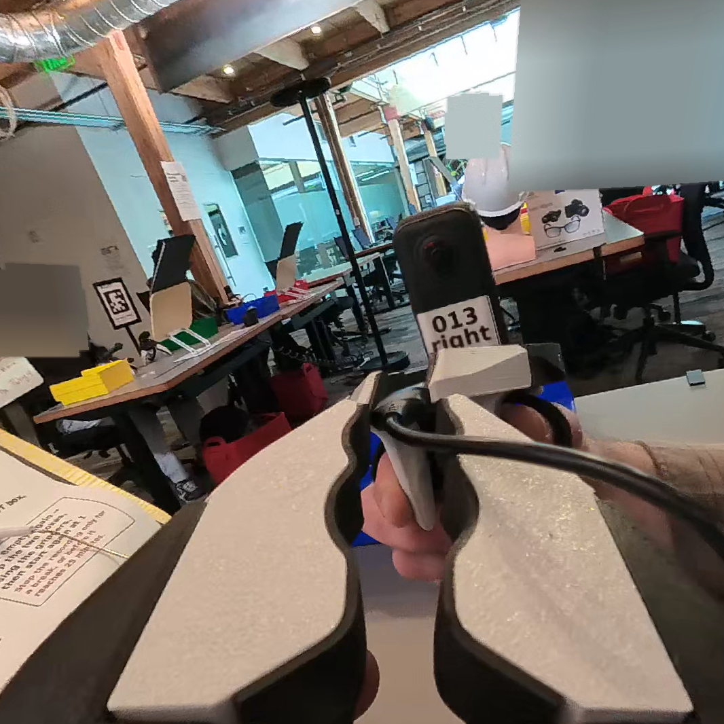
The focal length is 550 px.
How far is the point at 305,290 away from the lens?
4.20m

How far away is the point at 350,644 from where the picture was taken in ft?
0.22

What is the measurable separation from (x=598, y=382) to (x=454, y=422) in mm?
2900

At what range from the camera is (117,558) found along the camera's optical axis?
314mm

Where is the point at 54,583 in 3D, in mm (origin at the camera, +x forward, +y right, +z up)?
(289, -163, -121)

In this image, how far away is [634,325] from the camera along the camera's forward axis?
10.309 feet

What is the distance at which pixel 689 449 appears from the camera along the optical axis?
28.4 centimetres

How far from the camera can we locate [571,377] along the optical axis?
2.94 metres

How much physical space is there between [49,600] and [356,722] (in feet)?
0.75

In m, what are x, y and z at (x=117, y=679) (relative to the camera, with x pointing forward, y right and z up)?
(0.062, -0.029, -0.038)

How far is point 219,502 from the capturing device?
92 millimetres

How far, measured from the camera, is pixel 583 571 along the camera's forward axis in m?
0.07

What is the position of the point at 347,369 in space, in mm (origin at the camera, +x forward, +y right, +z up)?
(4590, -97, -116)

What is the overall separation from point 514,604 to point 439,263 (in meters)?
0.24

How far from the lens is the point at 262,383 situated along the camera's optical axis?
3.69 m
